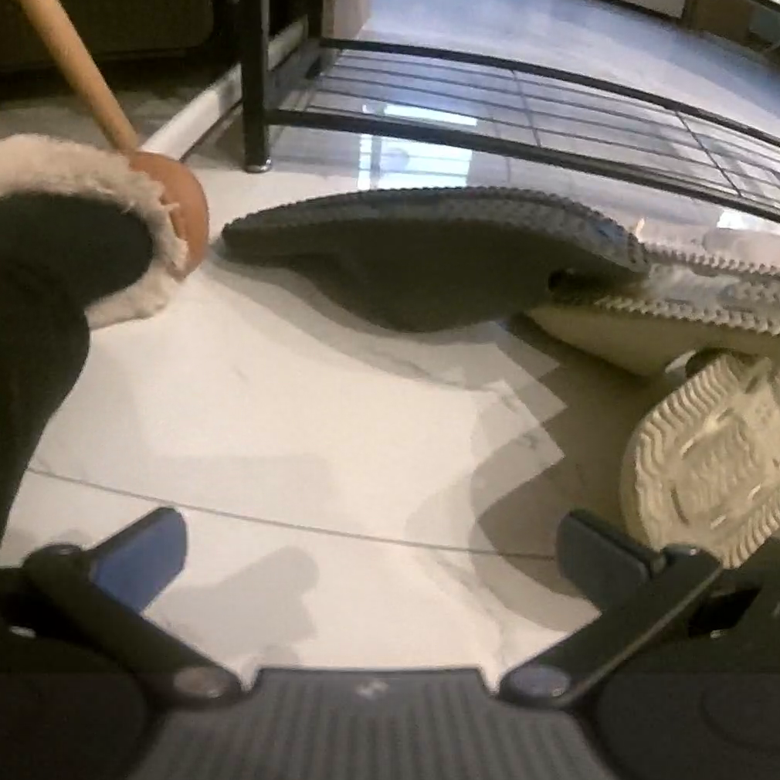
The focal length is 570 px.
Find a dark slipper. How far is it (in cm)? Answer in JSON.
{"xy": [435, 257], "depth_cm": 32.0}
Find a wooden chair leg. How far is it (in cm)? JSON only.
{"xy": [66, 38], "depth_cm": 35.6}
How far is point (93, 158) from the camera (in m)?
0.31
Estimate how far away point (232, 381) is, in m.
0.33
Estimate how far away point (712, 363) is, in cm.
25.0
